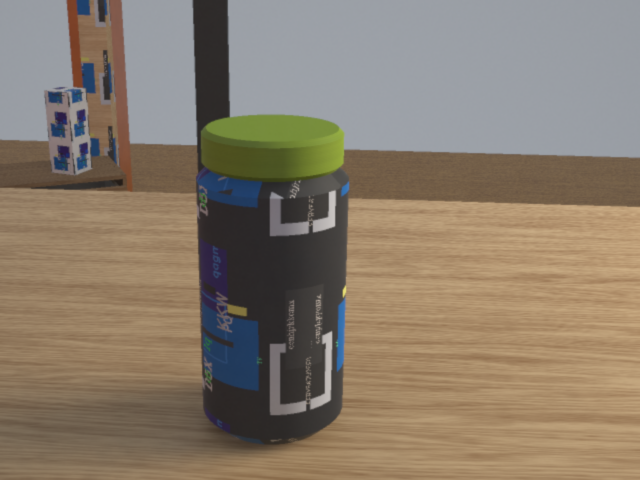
viewer distance to the surface at <225, 90> ... 272.1 cm
nearest to cam (the surface at <289, 246>|the surface at <347, 317>) ... The surface at <289, 246>
the surface at <249, 135> z-depth ... 31.2 cm
